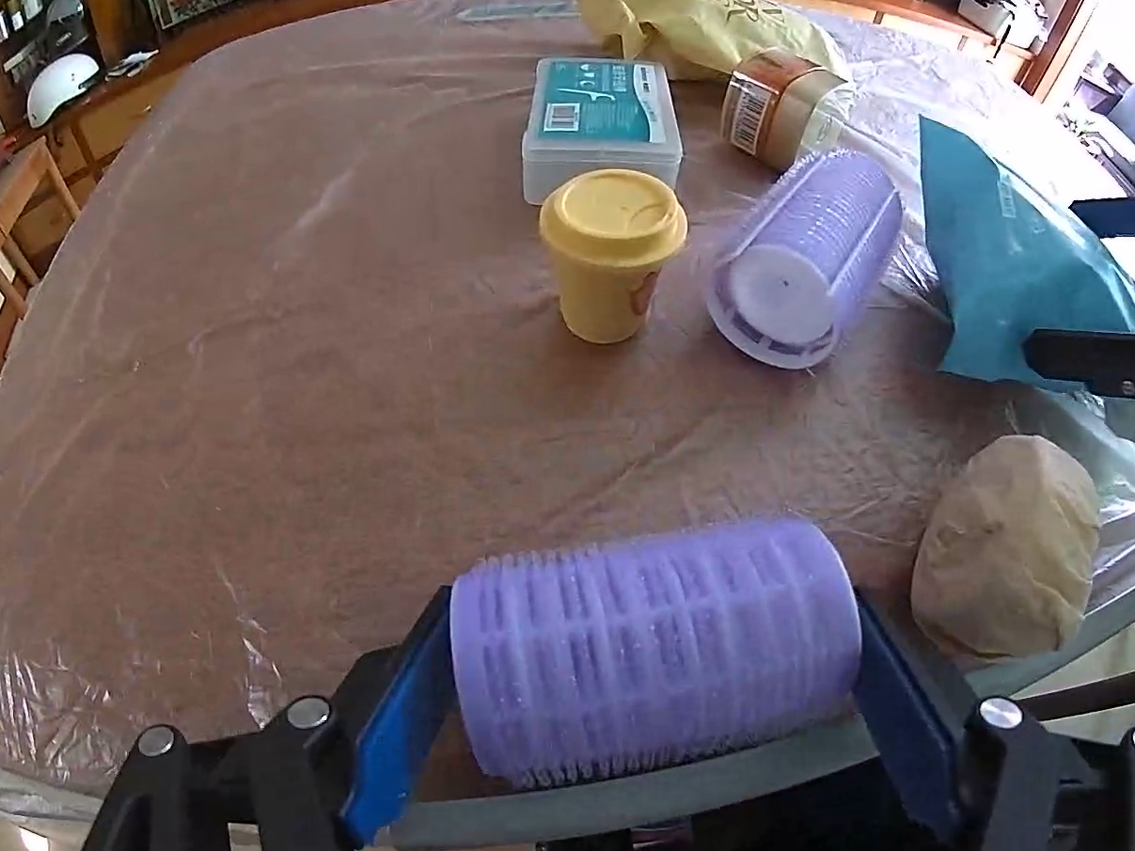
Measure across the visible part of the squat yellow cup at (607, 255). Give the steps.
Actual span ≈ 3.3 cm
Edges: (552, 270), (686, 236)
Apparent span = √((686 − 552)² + (270 − 236)²) = 138 px
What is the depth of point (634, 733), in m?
0.085
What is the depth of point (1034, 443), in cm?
11.1
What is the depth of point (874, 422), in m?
0.162
